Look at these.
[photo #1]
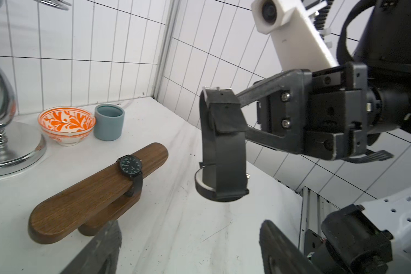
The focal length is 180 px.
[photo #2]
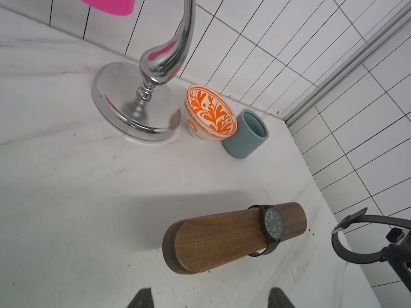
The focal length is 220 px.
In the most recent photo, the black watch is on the right.
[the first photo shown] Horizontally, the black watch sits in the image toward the left.
